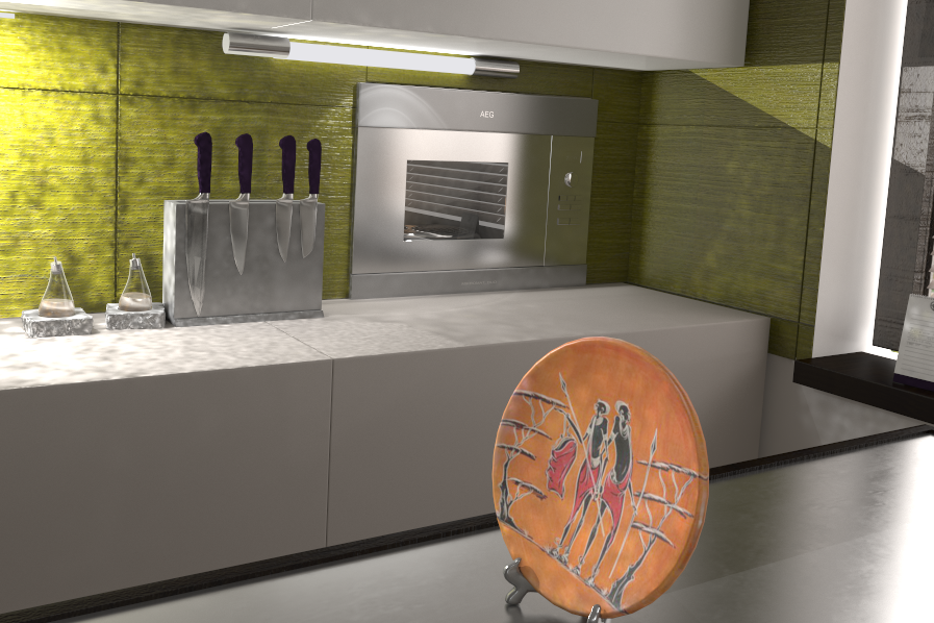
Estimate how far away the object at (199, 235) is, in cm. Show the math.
Opposite edges: (206, 132), (197, 316)
True size ≈ 33.4 cm
Size in pixels = √((206 − 197)² + (316 − 132)²) = 184 px
Focal length ≈ 920 px
Distance from the camera = focal length × true size / size in pixels = 920 × 33.4 / 184 = 167.0 cm
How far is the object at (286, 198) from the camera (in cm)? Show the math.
Opposite edges: (288, 135), (281, 259)
True size ≈ 23.5 cm
Size in pixels = √((288 − 281)² + (259 − 135)²) = 124 px
Distance from the camera = focal length × true size / size in pixels = 920 × 23.5 / 124 = 174.4 cm
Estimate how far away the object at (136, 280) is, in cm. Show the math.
Opposite edges: (135, 255), (135, 311)
True size ≈ 10.0 cm
Size in pixels = 311 − 255 = 56 px
Distance from the camera = focal length × true size / size in pixels = 920 × 10.0 / 56 = 164.3 cm
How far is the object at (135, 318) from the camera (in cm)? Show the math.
Opposite edges: (105, 316), (165, 316)
True size ≈ 10.8 cm
Size in pixels = 165 − 105 = 60 px
Distance from the camera = focal length × true size / size in pixels = 920 × 10.8 / 60 = 165.6 cm
